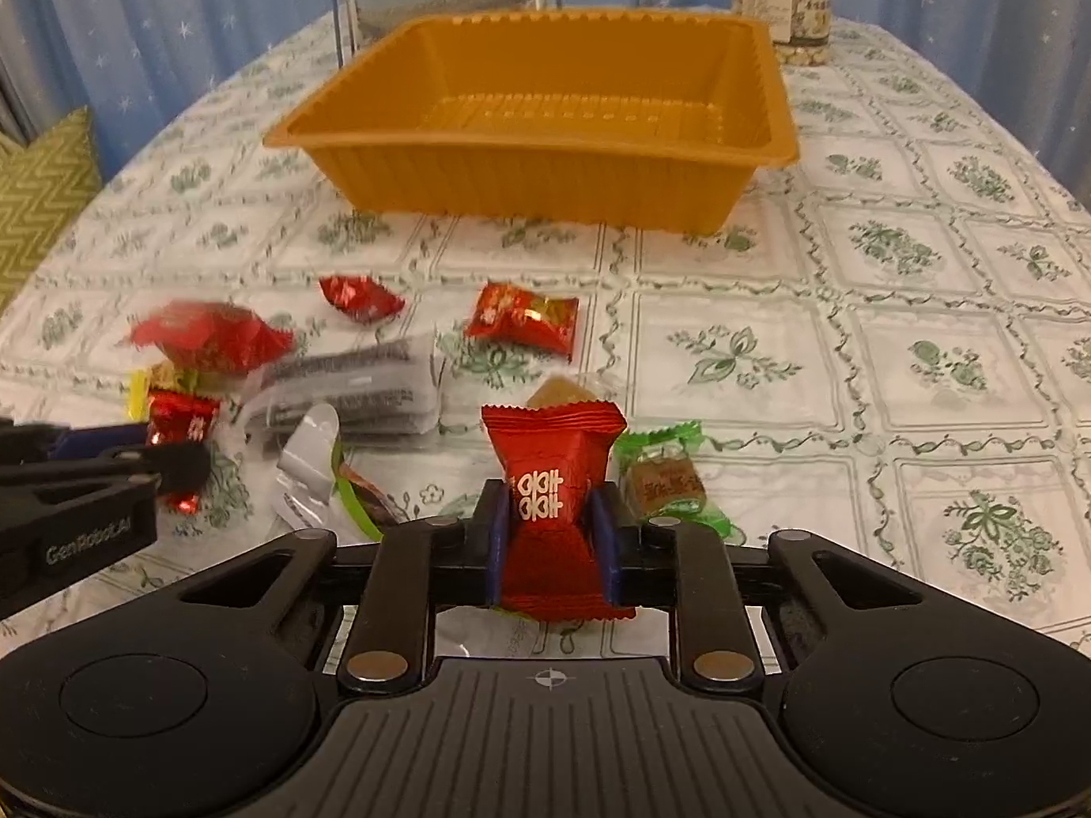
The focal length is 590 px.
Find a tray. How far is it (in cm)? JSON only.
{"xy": [640, 118], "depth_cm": 38.2}
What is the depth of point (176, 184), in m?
0.404
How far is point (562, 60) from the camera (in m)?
0.396
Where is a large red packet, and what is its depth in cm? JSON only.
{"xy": [553, 454], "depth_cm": 14.3}
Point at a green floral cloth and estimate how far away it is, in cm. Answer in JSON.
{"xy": [922, 365], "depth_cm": 21.6}
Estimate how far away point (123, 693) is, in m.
0.042
